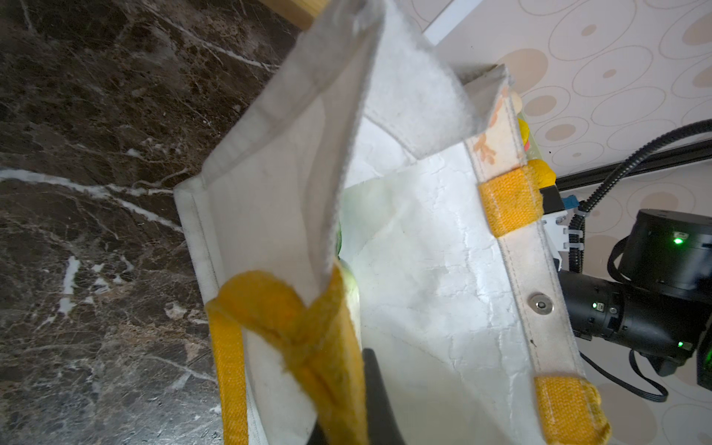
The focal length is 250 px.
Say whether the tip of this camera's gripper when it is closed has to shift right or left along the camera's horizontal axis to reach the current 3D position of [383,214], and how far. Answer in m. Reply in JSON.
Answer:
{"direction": "right", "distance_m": 0.031}

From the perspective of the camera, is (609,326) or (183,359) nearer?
(183,359)

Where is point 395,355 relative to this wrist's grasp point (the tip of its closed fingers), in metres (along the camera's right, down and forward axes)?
(0.048, 0.085, 0.179)

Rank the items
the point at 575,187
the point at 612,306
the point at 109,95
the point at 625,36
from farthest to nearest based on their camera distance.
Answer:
the point at 575,187 > the point at 625,36 > the point at 612,306 > the point at 109,95

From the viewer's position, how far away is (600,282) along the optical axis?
0.255 metres

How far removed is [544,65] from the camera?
1.570ft

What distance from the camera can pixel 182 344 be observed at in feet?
0.720

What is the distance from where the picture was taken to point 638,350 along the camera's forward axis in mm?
237

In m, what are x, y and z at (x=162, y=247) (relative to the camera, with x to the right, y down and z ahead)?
(-0.169, 0.020, 0.222)

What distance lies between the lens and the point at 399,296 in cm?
26.4

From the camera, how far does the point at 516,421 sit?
0.675ft

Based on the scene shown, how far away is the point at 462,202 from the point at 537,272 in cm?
7.5

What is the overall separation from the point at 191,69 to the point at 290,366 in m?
0.303

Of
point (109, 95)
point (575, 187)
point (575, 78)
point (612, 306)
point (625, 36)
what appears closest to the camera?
point (109, 95)

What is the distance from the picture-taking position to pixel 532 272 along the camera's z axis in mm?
191

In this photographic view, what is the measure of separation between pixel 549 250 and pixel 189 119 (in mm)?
339

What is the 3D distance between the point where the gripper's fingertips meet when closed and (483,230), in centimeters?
15.5

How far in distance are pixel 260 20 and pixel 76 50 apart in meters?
0.184

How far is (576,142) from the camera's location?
639mm

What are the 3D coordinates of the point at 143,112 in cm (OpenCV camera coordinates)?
(-19.3, -9.6, 22.9)

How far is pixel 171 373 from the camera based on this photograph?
0.213 meters

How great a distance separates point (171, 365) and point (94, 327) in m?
0.063

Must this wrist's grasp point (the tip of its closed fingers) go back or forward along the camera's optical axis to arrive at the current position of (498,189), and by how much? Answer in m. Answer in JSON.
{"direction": "forward", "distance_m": 0.083}

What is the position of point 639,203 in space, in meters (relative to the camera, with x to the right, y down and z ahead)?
(0.743, -0.049, 0.640)

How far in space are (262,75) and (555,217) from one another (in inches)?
14.55

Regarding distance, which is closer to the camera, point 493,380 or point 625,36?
point 493,380
